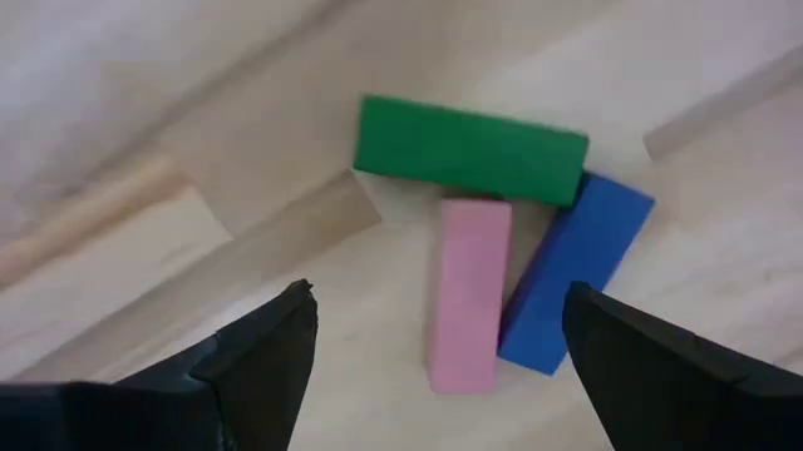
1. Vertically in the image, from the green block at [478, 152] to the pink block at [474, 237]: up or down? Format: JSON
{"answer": "down"}
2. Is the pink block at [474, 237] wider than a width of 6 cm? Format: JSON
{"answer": false}
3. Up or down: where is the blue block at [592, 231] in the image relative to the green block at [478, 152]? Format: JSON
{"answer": "down"}
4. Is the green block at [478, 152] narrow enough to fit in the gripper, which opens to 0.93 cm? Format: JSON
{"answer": false}
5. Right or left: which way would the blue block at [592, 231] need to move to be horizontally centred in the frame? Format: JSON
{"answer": "left"}
